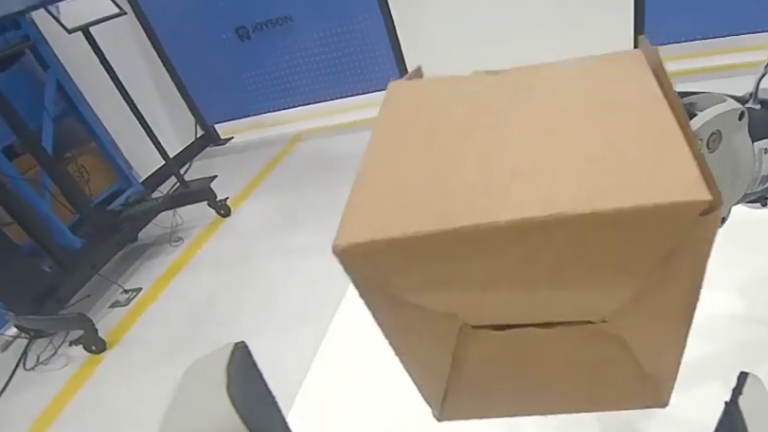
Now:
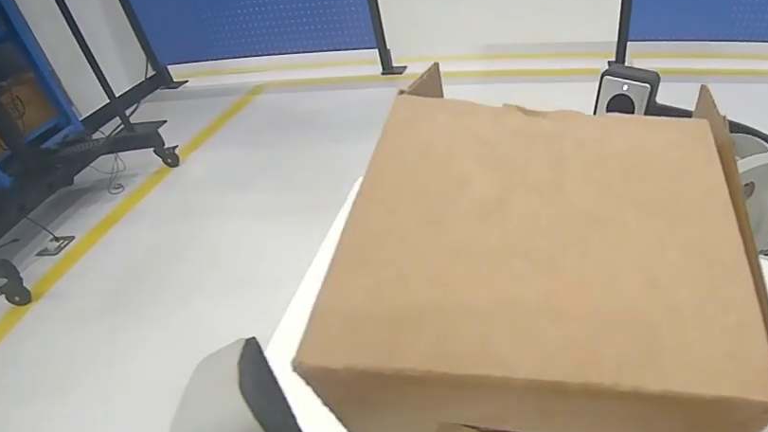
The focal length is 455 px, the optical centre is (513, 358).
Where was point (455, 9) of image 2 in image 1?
[472, 40]
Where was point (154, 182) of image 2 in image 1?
[210, 232]
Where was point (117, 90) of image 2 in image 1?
[171, 151]
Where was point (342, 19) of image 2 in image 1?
[368, 64]
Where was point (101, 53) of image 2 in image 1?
[154, 119]
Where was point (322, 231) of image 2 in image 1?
hidden
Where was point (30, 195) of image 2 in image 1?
[101, 253]
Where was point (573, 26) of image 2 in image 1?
[590, 39]
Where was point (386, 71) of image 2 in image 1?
hidden
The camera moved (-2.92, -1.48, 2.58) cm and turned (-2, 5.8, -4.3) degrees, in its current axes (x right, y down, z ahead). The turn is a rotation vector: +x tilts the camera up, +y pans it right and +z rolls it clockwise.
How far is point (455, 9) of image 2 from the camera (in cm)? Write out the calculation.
Match in image 1: (472, 40)
Lens distortion: too large to triangulate
Estimated depth ≈ 262.3 cm
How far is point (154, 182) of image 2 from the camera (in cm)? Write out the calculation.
Match in image 1: (210, 232)
Lens distortion: too large to triangulate
Estimated depth ≈ 204.2 cm
